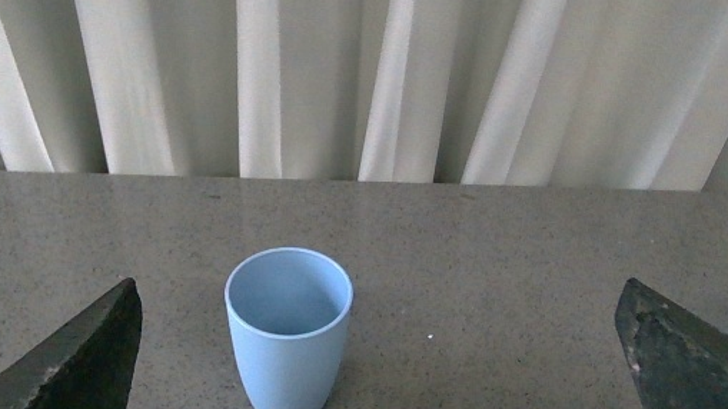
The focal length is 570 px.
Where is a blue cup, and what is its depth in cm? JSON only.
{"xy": [286, 293], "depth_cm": 39.7}
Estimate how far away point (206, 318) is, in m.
0.467
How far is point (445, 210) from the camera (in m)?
0.605
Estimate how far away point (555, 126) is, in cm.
61.3
